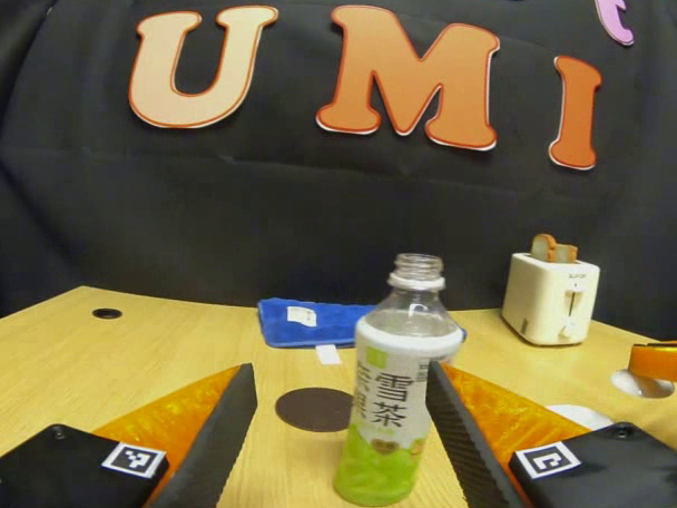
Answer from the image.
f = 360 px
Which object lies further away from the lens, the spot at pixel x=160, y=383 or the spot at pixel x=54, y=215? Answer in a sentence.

Given the spot at pixel x=160, y=383 and the spot at pixel x=54, y=215, the farther one from the lens is the spot at pixel x=54, y=215.

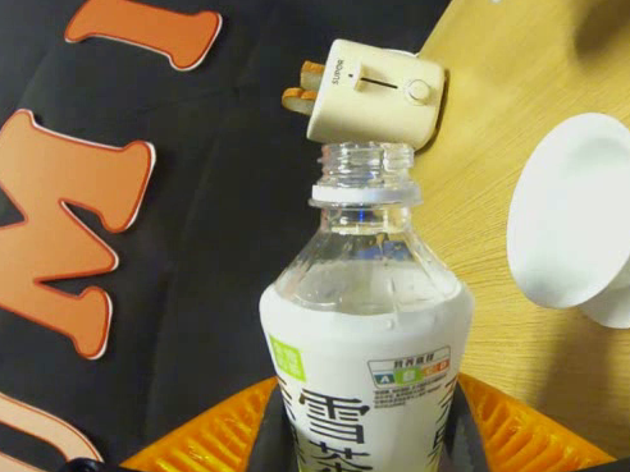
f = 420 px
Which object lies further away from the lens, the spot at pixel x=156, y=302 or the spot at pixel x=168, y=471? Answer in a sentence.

Given the spot at pixel x=156, y=302 and the spot at pixel x=168, y=471, the farther one from the lens is the spot at pixel x=156, y=302.

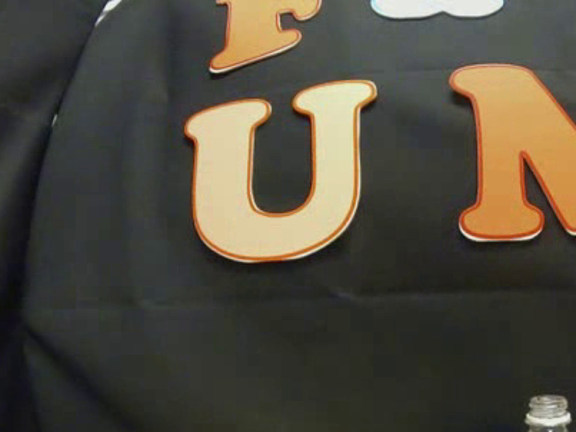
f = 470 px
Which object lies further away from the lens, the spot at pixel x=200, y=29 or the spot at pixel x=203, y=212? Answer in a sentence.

Given the spot at pixel x=200, y=29 and the spot at pixel x=203, y=212, the farther one from the lens is the spot at pixel x=200, y=29.

